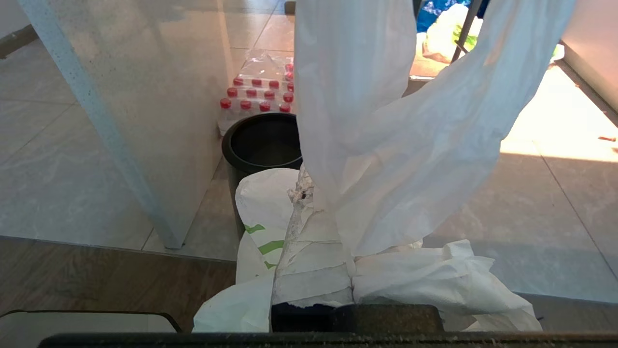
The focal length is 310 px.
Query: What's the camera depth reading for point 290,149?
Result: 75.8cm
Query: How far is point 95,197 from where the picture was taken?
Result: 94.3cm
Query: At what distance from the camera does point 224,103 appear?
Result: 94.0cm
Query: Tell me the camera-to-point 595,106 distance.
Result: 138.5cm
